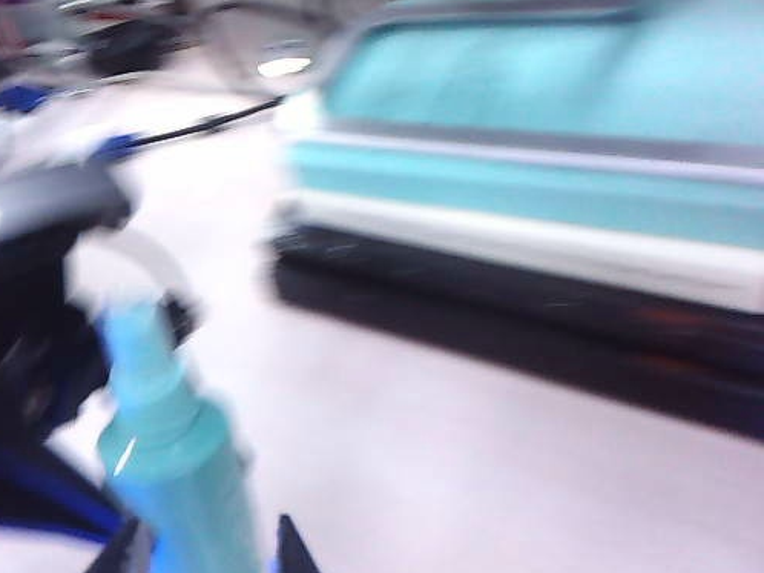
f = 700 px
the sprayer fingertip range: 13.7cm
